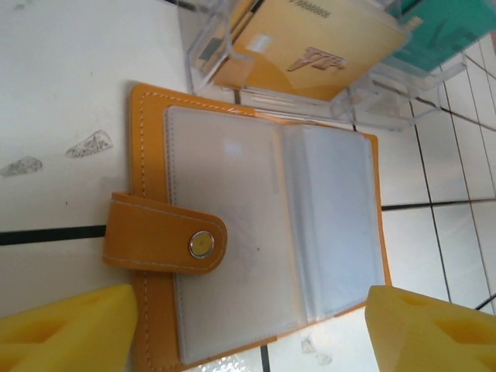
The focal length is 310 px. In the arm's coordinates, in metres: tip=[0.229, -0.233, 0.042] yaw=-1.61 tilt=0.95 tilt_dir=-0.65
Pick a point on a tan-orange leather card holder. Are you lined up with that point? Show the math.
Tan-orange leather card holder: at (232, 232)
Spot straight below the gripper: (209, 294)
Error right in the image ~ 0.009 m
Error up in the image ~ 0.023 m
Image right, in the arm's axes = (cos(yaw), sin(yaw)) = (cos(-1.61), sin(-1.61)) = (-0.039, -0.999)
Image up, in the arm's axes = (-sin(yaw), cos(yaw)) = (0.999, -0.039)
Move = error right * image right + error up * image up = 0.009 * (-0.039, -0.999) + 0.023 * (0.999, -0.039) = (0.023, -0.010) m
Target = tip + move = (0.229, -0.233) + (0.023, -0.010) = (0.252, -0.243) m
Length of the move = sqrt(0.023**2 + (-0.010)**2) = 0.025 m
Lined up (within 0.02 m)? 0.025 >= 0.02, so no
